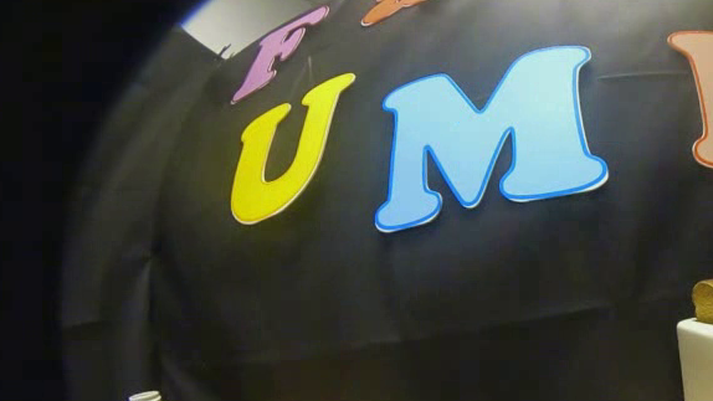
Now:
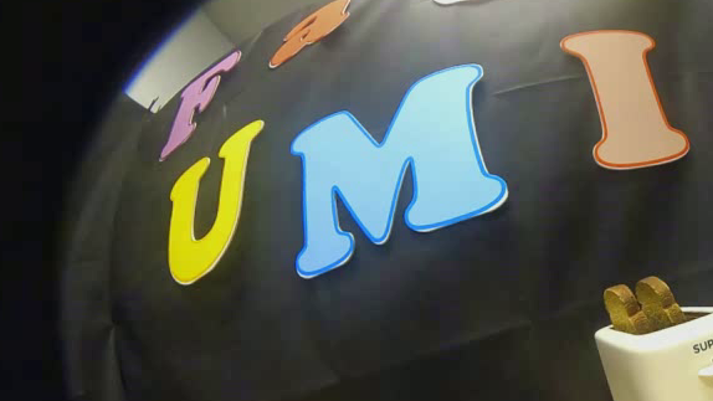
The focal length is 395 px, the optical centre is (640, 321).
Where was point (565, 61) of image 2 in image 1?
[671, 56]
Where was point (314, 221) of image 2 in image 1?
[401, 177]
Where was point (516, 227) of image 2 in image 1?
[609, 210]
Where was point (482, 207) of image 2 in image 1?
[581, 186]
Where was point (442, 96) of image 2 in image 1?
[548, 73]
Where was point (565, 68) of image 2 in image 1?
[671, 63]
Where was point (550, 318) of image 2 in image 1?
[631, 304]
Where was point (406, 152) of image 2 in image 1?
[508, 121]
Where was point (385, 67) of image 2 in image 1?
[488, 38]
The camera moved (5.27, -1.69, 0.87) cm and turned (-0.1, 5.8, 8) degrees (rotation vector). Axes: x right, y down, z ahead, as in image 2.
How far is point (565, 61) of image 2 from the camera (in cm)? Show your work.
Same point in image 1: (671, 56)
Lens distortion: too large to triangulate
Depth ≈ 52.4 cm
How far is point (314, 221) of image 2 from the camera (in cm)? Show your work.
Same point in image 1: (401, 177)
Lens distortion: too large to triangulate
Depth ≈ 41.5 cm
